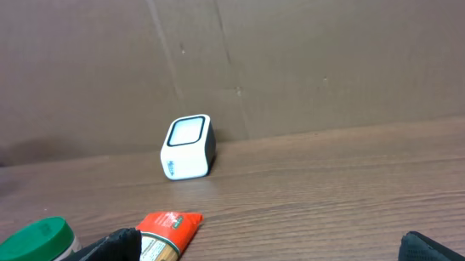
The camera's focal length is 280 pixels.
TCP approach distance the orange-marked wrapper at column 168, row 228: 8.1in
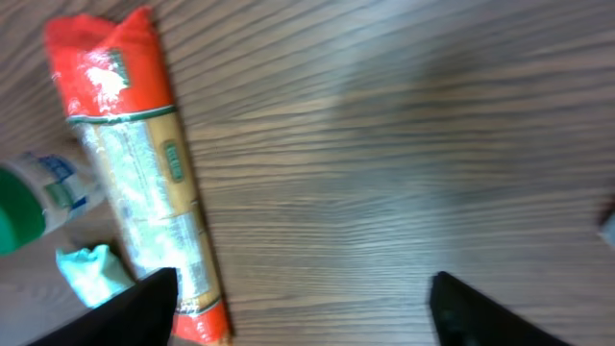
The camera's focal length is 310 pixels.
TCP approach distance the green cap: 4.5in
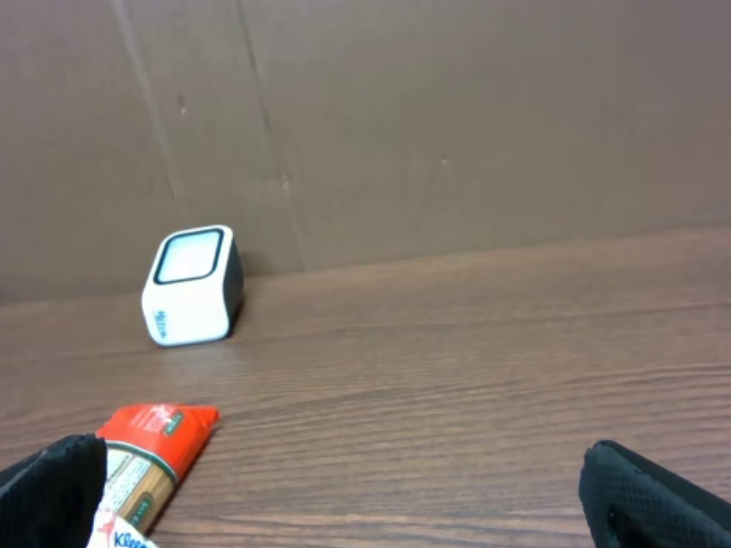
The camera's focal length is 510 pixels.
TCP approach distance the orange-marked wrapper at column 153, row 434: 8.1in
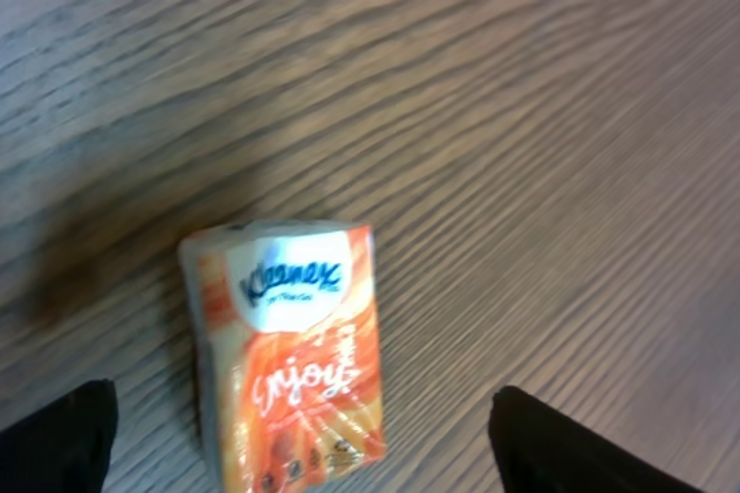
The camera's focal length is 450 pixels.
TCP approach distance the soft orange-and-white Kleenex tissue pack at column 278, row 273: 0.9in
